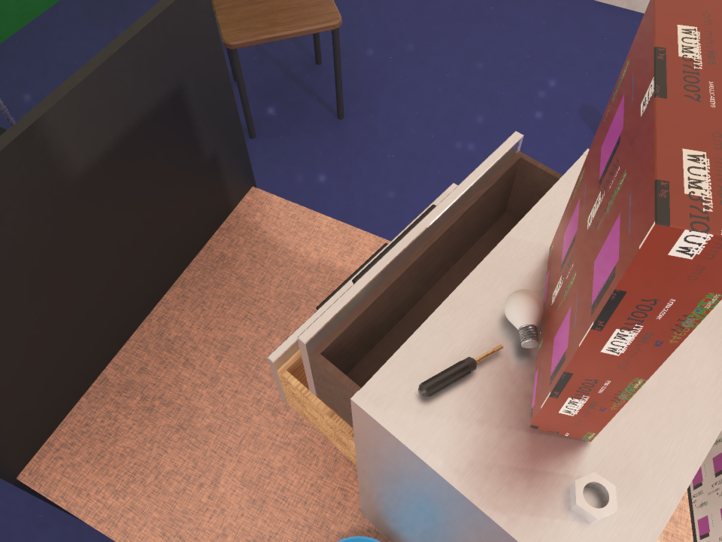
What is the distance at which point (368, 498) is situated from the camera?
815 millimetres

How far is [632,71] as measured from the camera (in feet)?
1.365

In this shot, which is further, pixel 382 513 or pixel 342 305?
pixel 382 513

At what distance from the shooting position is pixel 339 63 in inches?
91.71

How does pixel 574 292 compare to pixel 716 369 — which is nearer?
pixel 574 292

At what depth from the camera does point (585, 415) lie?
486 mm

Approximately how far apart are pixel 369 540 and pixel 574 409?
0.519 meters

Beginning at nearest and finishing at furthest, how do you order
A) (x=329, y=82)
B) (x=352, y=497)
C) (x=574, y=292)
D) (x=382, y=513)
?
(x=574, y=292)
(x=382, y=513)
(x=352, y=497)
(x=329, y=82)

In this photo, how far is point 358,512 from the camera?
37.12 inches

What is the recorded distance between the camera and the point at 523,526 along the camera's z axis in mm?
490

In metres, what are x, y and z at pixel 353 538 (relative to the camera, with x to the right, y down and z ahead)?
(-0.012, 0.393, 0.889)

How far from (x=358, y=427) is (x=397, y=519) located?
23.7 centimetres

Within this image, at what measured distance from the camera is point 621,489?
1.654ft

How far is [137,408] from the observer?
1.045 meters

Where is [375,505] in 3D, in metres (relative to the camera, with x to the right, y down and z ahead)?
(0.020, 0.315, 0.813)

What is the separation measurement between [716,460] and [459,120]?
2.000 m

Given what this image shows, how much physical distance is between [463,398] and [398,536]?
39.2 cm

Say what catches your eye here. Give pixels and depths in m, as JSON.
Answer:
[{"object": "bulb", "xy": [525, 315], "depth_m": 0.563}, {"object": "nut", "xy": [602, 488], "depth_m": 0.495}]
